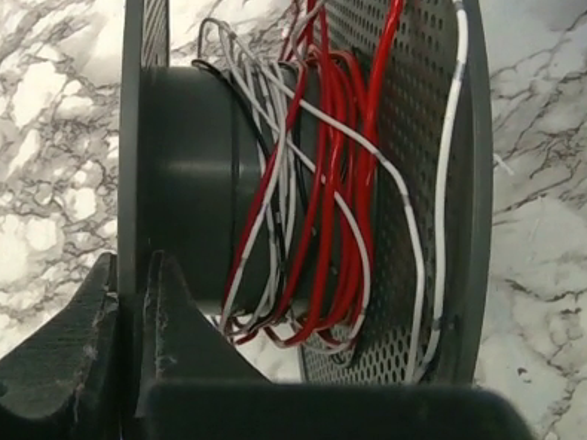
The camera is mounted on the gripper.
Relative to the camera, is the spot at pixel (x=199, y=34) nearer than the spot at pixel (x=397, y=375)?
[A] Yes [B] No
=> B
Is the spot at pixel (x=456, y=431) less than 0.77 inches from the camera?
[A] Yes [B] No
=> B
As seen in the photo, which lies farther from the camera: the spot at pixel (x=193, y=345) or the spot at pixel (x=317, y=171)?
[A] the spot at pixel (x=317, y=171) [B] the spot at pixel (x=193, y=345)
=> A
